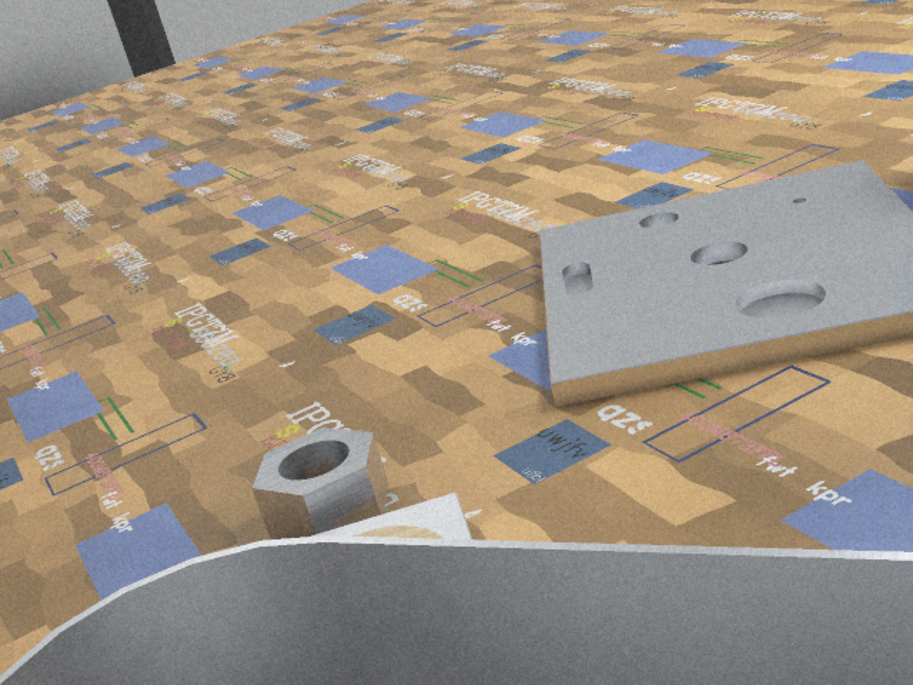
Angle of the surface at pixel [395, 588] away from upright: 0°
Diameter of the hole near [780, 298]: 1.3 in
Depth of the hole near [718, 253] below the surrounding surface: 0.3 in
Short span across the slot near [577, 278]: 0.5 in
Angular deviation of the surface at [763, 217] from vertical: 90°
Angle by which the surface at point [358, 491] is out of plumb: 0°
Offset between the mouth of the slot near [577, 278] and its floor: 0.2 in
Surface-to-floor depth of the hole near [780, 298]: 0.2 in
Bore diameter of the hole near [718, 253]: 0.9 in
